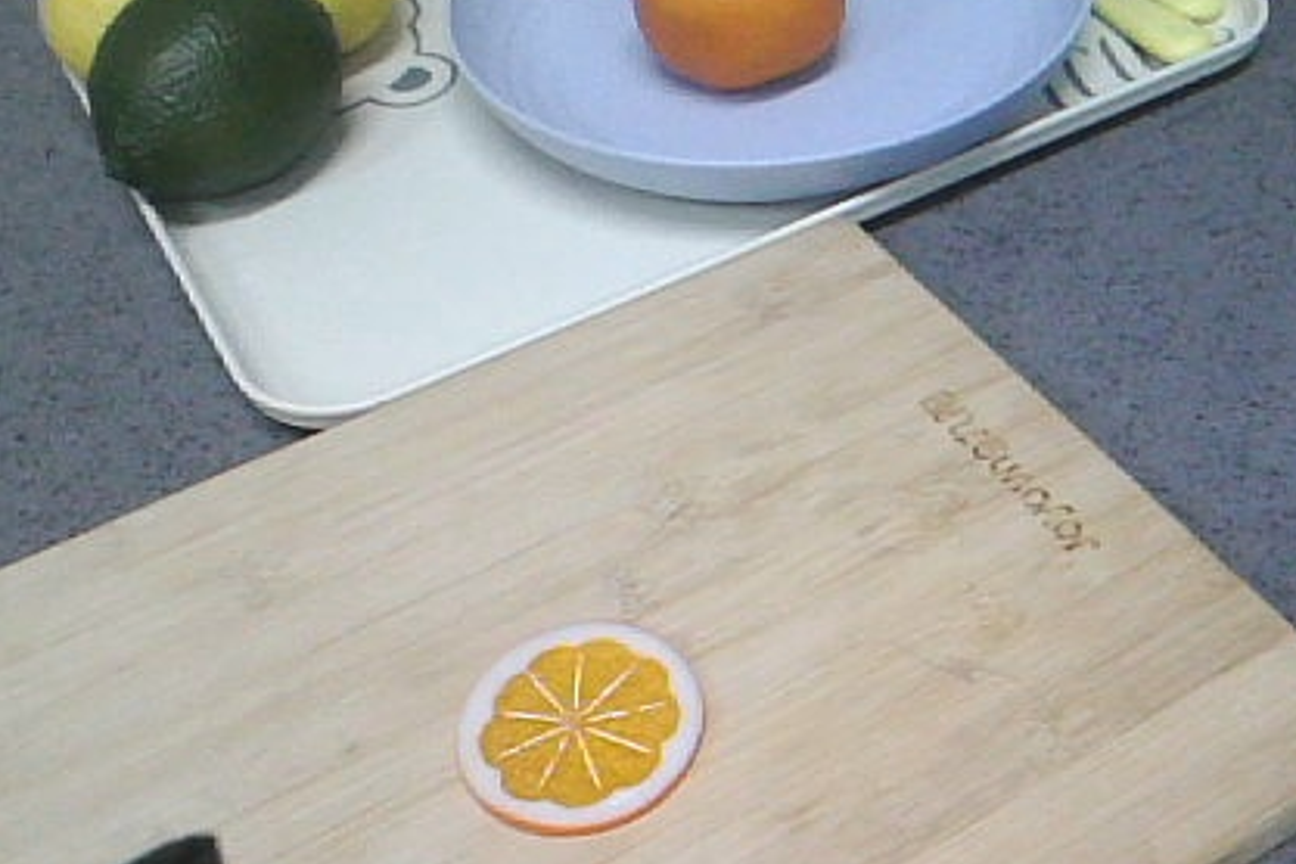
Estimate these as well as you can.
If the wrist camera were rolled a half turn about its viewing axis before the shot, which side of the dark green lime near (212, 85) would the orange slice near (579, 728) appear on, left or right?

Left

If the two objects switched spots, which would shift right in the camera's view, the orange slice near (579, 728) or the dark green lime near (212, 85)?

The dark green lime

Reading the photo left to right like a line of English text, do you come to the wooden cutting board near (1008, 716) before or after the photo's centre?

After

